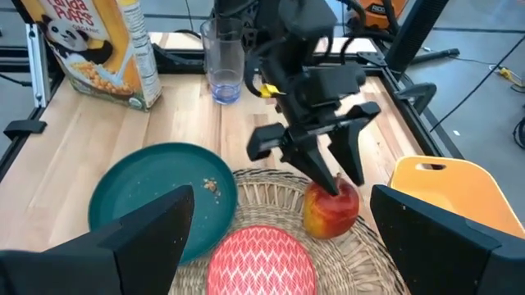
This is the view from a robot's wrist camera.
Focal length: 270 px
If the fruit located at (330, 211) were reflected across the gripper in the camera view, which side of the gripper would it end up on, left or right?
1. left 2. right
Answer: 1. left
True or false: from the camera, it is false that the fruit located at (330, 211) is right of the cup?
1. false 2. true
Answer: 1. false
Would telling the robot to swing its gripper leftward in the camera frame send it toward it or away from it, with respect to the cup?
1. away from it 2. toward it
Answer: 2. toward it
